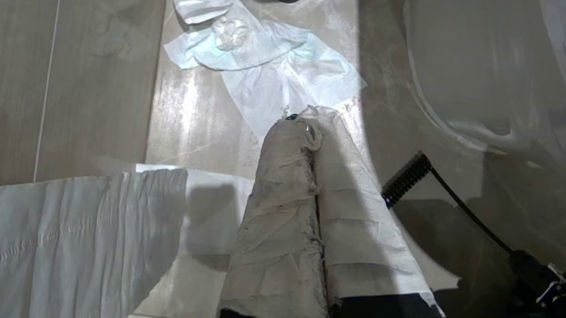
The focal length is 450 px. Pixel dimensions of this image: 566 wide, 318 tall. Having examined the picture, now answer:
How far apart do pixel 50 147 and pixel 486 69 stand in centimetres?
46.1

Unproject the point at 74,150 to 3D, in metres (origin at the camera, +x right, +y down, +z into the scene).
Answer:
(-0.194, -0.009, 0.406)

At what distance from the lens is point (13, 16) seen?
289mm

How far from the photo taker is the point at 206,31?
0.608 metres

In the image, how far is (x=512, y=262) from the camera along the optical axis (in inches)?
21.10

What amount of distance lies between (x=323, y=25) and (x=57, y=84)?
40.4cm

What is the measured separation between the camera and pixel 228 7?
1.951 ft

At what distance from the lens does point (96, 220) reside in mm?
242

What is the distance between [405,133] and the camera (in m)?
0.659

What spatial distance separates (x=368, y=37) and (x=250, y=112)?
0.208 m

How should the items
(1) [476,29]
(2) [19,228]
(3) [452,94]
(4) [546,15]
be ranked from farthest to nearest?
(3) [452,94], (1) [476,29], (4) [546,15], (2) [19,228]

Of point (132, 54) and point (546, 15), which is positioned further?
point (132, 54)

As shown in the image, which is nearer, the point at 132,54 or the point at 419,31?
the point at 132,54

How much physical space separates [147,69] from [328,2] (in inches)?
11.01

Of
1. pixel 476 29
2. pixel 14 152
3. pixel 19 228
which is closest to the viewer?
pixel 19 228

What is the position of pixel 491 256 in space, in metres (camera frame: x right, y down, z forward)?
(0.301, 0.139, 0.655)

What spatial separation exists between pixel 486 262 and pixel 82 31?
1.977 feet

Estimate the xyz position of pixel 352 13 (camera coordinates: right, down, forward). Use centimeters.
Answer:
(10.3, -21.7, 65.5)

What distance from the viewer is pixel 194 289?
2.061 feet

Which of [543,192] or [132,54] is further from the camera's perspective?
[543,192]

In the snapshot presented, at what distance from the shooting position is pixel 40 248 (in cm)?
18.1

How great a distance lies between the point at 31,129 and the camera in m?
0.331

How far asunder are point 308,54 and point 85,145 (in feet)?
1.127
